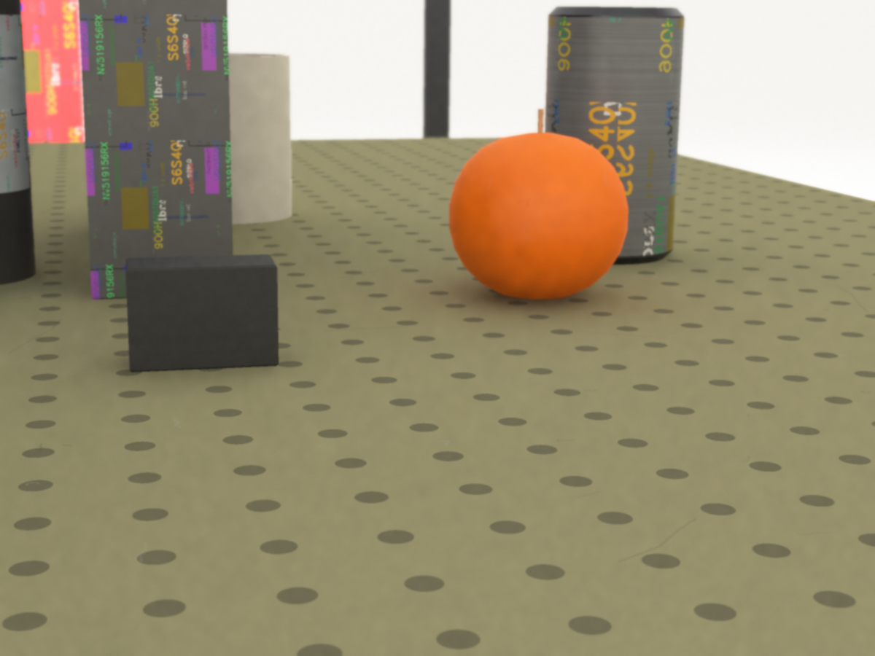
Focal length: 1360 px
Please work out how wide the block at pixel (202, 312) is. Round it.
That'd be about 5 centimeters.

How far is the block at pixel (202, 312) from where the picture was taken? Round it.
Maybe 45 centimeters.

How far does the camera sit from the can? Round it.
Roughly 64 centimeters from the viewpoint.

